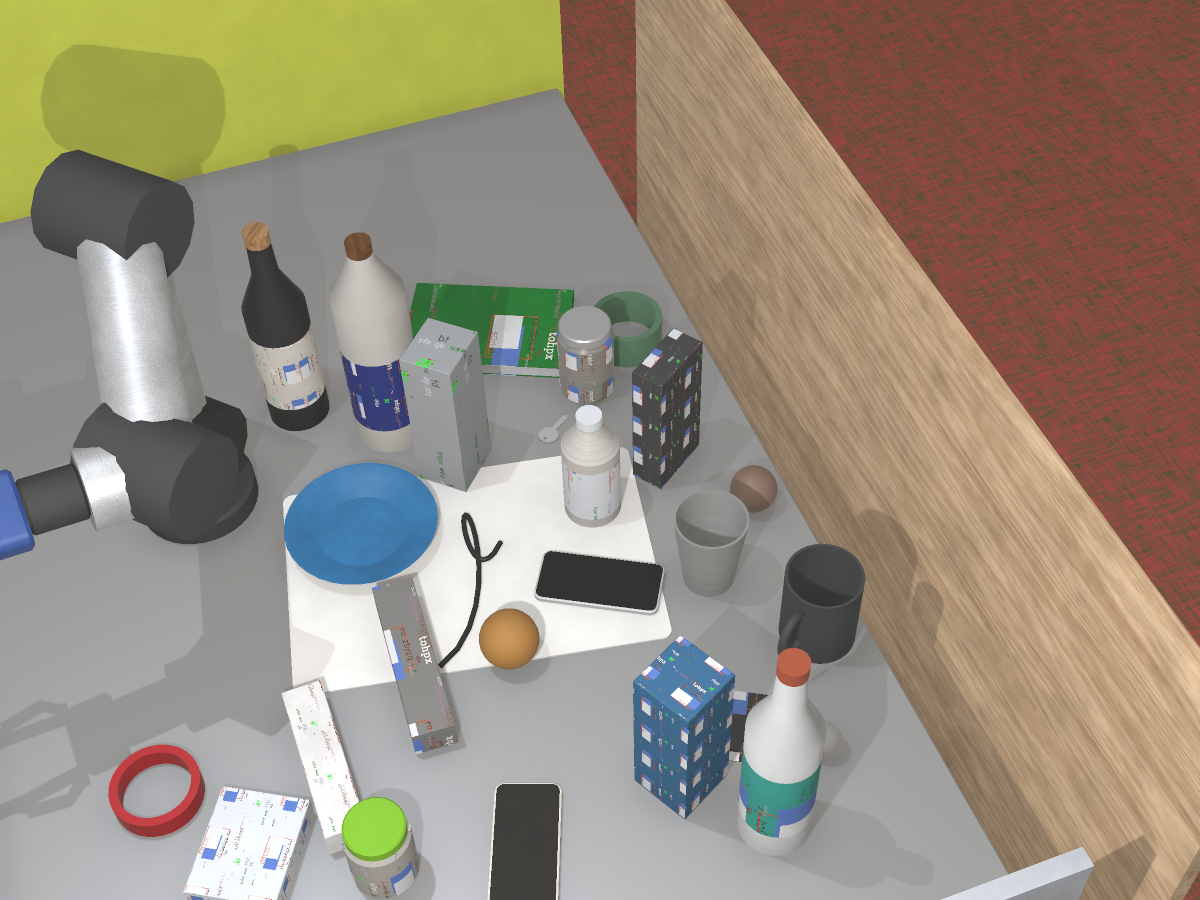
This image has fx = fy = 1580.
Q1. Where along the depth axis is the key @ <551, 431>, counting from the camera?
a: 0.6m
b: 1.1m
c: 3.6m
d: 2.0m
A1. d

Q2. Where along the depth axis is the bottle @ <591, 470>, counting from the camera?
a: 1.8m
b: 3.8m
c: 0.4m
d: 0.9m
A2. a

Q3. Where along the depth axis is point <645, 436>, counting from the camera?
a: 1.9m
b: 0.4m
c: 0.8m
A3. a

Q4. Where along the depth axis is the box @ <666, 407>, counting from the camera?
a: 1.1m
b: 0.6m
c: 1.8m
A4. c

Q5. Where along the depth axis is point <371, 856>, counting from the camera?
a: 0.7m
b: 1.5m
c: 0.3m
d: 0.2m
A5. b

